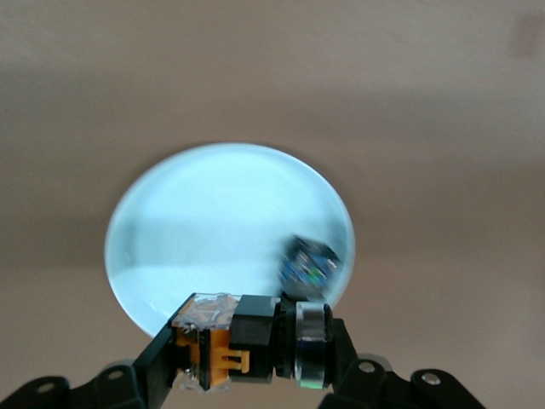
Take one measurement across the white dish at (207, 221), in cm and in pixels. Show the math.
Actual size ≈ 17.6 cm
Edges: (105, 252), (346, 212)
Size in the image = √((346 − 105)² + (252 − 212)²) = 244 px
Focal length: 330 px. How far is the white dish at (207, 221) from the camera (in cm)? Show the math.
Depth = focal length × actual size ÷ size in the image = 330 × 17.6 ÷ 244 = 23.8 cm
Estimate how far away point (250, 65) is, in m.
0.22
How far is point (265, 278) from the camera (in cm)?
27.8
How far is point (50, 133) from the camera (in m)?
0.21
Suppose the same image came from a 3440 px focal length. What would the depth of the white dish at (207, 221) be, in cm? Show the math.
Depth = focal length × actual size ÷ size in the image = 3440 × 17.6 ÷ 244 = 248.1 cm
